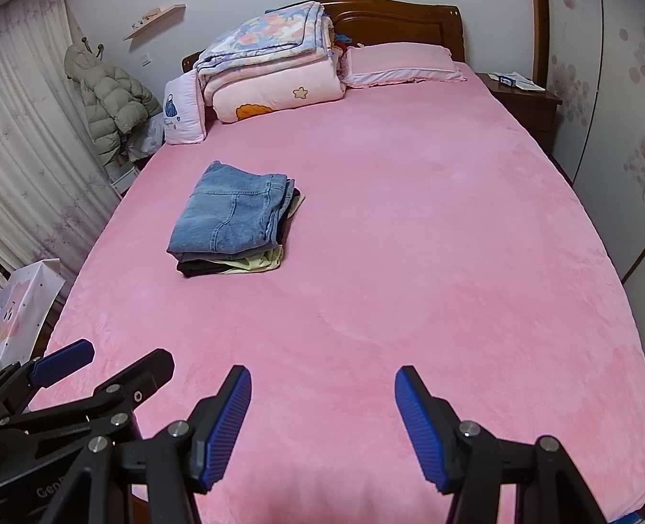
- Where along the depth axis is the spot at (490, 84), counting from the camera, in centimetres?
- 125.6 centimetres.
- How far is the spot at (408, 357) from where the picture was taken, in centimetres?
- 43.8 centimetres.
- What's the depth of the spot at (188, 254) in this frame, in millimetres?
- 649 millimetres.
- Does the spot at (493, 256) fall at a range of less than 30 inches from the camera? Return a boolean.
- True
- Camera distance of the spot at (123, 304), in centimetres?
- 68.1 centimetres.
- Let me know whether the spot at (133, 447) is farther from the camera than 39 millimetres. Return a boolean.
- True
